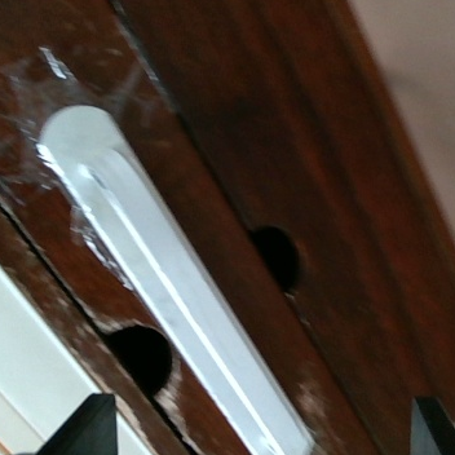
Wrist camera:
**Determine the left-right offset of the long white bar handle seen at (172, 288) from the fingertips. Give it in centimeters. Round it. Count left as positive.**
5

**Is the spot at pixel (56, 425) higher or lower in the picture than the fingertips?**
lower

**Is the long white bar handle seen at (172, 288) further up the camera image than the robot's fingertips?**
yes

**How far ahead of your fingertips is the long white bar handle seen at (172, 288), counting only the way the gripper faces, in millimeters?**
69

